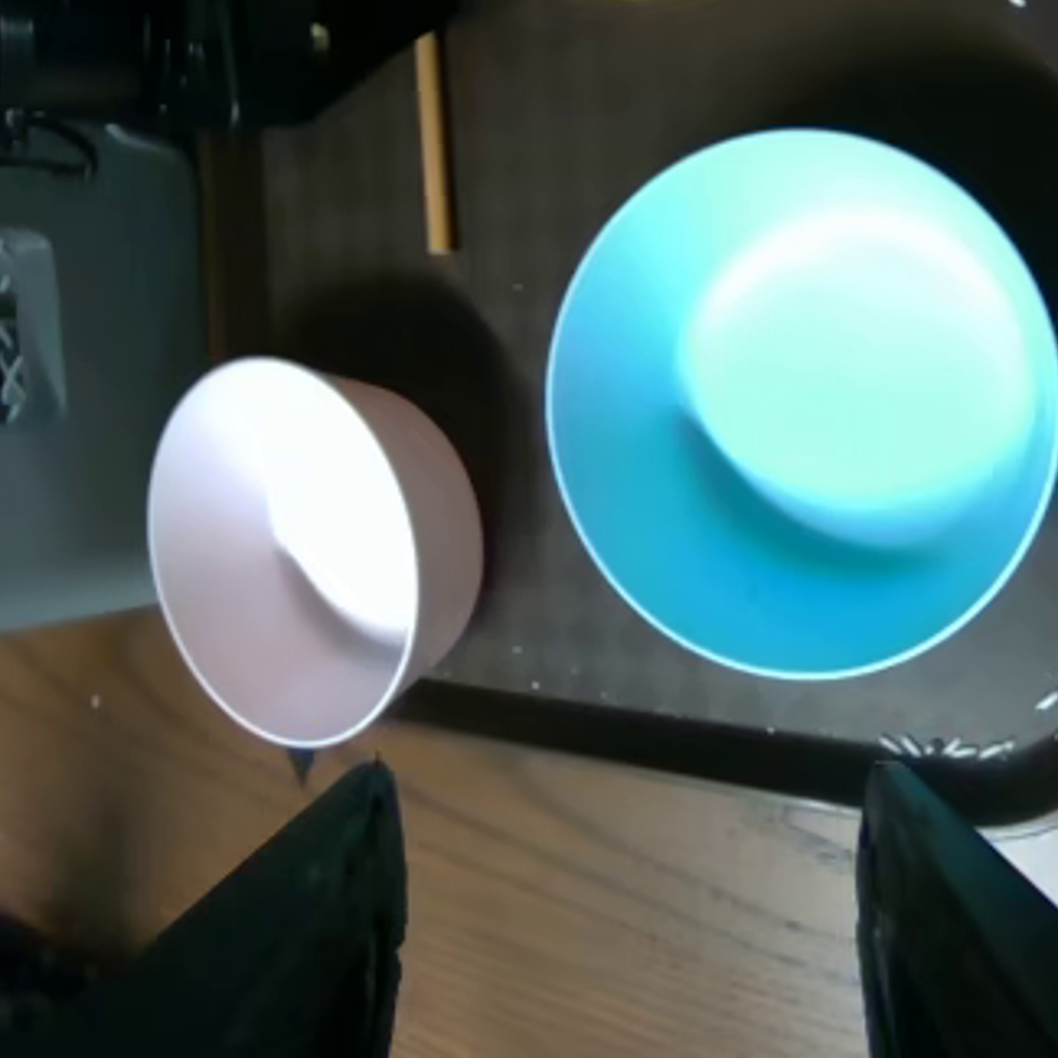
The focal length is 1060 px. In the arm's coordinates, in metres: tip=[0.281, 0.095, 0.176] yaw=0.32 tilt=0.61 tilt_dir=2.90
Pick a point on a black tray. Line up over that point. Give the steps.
Black tray: pixel (876, 40)
Spot straight below the gripper: (983, 564)
Offset right in the picture ≈ -0.037 m
Offset up in the picture ≈ 0.119 m
Picture right, in the arm's axes = (cos(yaw), sin(yaw)) = (cos(0.32), sin(0.32)) = (0.949, 0.315)
Picture up, in the arm's axes = (-sin(yaw), cos(yaw)) = (-0.315, 0.949)
Move = offset right * picture right + offset up * picture up = -0.037 * (0.949, 0.315) + 0.119 * (-0.315, 0.949) = (-0.073, 0.101) m
Goal = tip + move = (0.281, 0.095) + (-0.073, 0.101) = (0.208, 0.196) m
Distance to move = sqrt((-0.073)^2 + 0.101^2) = 0.125 m
Already lined up (within 0.02 m)? 0.125 >= 0.02, so no
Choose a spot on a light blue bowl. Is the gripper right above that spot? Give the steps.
Light blue bowl: pixel (804, 360)
Spot straight below the gripper: (983, 564)
Offset right in the picture ≈ -0.052 m
Offset up in the picture ≈ 0.041 m
Picture right, in the arm's axes = (cos(yaw), sin(yaw)) = (cos(0.32), sin(0.32)) = (0.949, 0.315)
Picture up, in the arm's axes = (-sin(yaw), cos(yaw)) = (-0.315, 0.949)
Move = offset right * picture right + offset up * picture up = -0.052 * (0.949, 0.315) + 0.041 * (-0.315, 0.949) = (-0.062, 0.023) m
Goal = tip + move = (0.281, 0.095) + (-0.062, 0.023) = (0.219, 0.118) m
Distance to move = sqrt((-0.062)^2 + 0.023^2) = 0.066 m
Lined up (within 0.02 m)? 0.066 >= 0.02, so no
